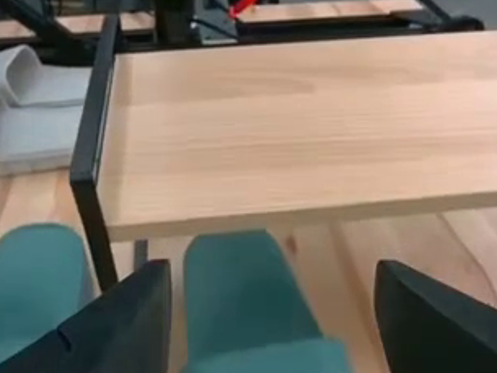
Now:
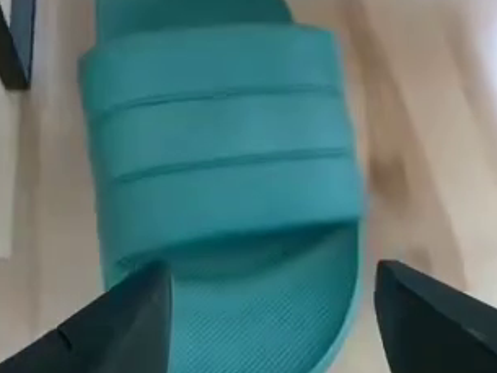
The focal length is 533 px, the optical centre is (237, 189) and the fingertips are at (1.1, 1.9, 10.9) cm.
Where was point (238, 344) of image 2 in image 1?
out of view
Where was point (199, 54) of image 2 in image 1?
[254, 365]
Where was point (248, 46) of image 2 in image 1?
[286, 356]
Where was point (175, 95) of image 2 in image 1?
out of view
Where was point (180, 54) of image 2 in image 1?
[242, 366]
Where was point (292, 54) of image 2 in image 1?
[316, 358]
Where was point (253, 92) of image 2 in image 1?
out of view
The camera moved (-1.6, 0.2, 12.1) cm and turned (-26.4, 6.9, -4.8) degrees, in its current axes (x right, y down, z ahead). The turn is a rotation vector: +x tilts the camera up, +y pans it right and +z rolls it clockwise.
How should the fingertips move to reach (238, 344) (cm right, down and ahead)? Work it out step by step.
Same point in image 1: out of view, so can't triangulate
Estimated depth: about 18.7 cm
Right of the camera = (x - centre x) * depth / focal length = (238 - 237) * 18.7 / 533 = 0.0 cm
Down from the camera = (y - centre y) * depth / focal length = (344 - 189) * 18.7 / 533 = 5.4 cm
From the fingertips = (right, down, depth) - fingertips = (0.0, 5.4, 18.7) - (1.1, 1.9, 10.9) = (-1.1, 3.5, 7.8) cm
Would closing now pinch that exact spot? no
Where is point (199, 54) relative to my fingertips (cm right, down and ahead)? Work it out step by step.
Same point in image 1: (254, 365)
Lens distortion: small
Without the rotation = (254, 365) rotated by (26.4, -6.9, 4.8) degrees = (185, 111)
Parallax in y = 111 - 54 = 57 px
Pixels from centre = 111 - 189 = -78 px
Depth = (focal length * move down - pixels from centre * move ahead) / parallax = (533 * 0.2 - (-78) * 12.1) / 57 = (106.6 - (-943.8)) / 57 = 1050.4 / 57 = 18.4 cm
Right of the camera = (x - centre x) * depth / focal length = (199 - 237) * 18.4 / 533 = -1.3 cm
Down from the camera = (y - centre y) * depth / focal length = (54 - 189) * 18.4 / 533 = -4.7 cm
From the fingertips = (right, down, depth) - fingertips = (-1.3, -4.7, 18.4) - (1.1, 1.9, 10.9) = (-2.4, -6.6, 7.5) cm
Would closing now pinch that exact spot? no
